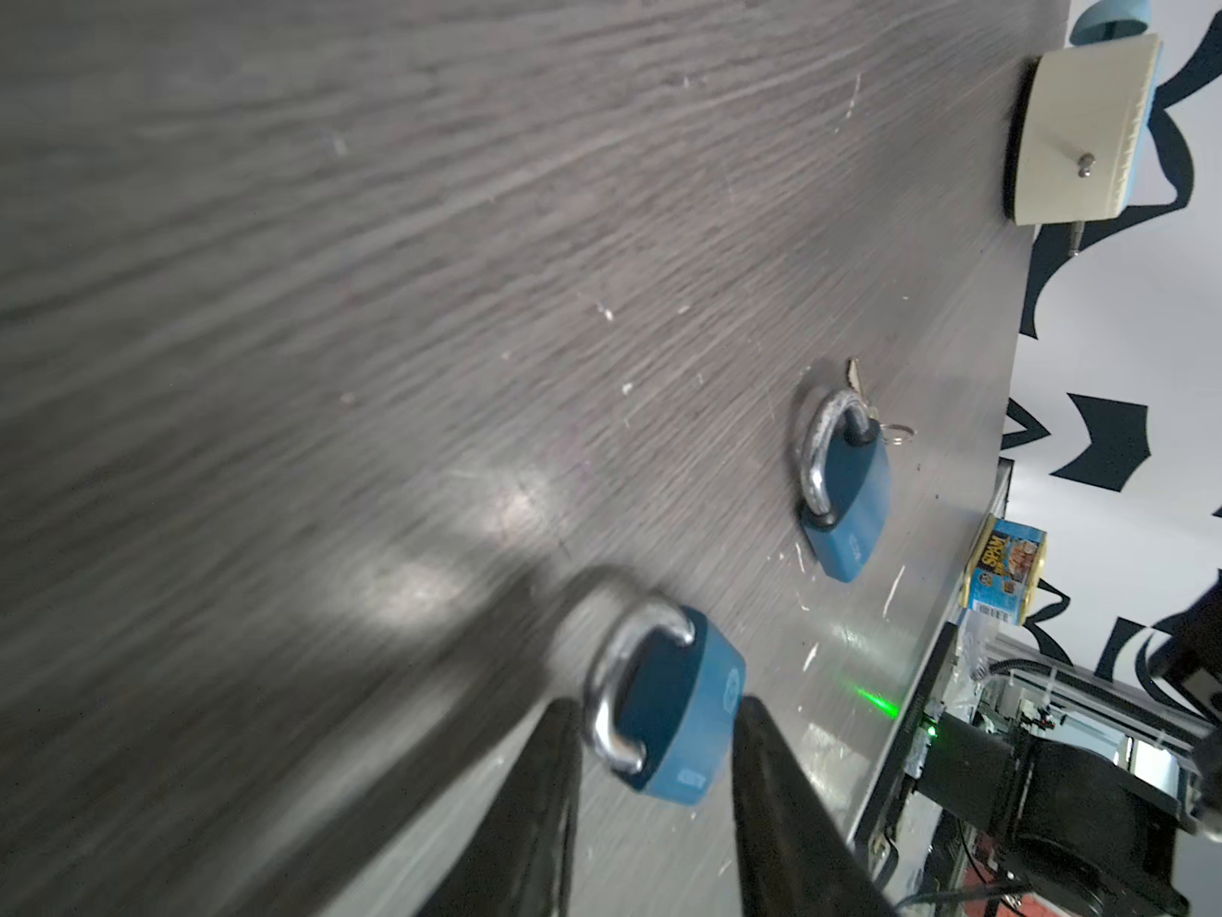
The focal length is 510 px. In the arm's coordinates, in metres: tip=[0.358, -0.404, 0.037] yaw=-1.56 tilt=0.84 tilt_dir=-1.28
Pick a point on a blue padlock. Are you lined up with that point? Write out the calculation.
Blue padlock: at (666, 676)
Spot straight below the gripper: (574, 679)
Offset right in the image ≈ 0.020 m
Offset up in the image ≈ -0.006 m
Image right, in the arm's axes = (cos(yaw), sin(yaw)) = (cos(-1.56), sin(-1.56)) = (0.011, -1.000)
Image up, in the arm's axes = (-sin(yaw), cos(yaw)) = (1.000, 0.011)
Move = offset right × image right + offset up × image up = 0.020 × (0.011, -1.000) + (-0.006) × (1.000, 0.011) = (-0.006, -0.020) m
Goal = tip + move = (0.358, -0.404) + (-0.006, -0.020) = (0.352, -0.424) m
Distance to move = √((-0.006)² + (-0.020)²) = 0.021 m
Lined up (within 0.02 m)? 0.021 ≥ 0.02, so no
